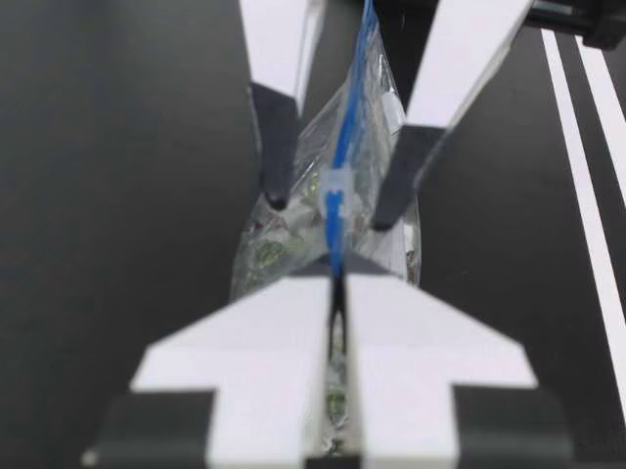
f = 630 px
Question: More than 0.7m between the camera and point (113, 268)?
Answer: No.

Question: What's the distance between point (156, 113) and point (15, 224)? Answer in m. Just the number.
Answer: 0.117

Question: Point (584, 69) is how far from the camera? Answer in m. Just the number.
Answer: 0.476

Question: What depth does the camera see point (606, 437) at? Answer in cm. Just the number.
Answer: 26.9

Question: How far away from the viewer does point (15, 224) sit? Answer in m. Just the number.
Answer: 0.332

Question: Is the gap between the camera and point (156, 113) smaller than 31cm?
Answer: No.

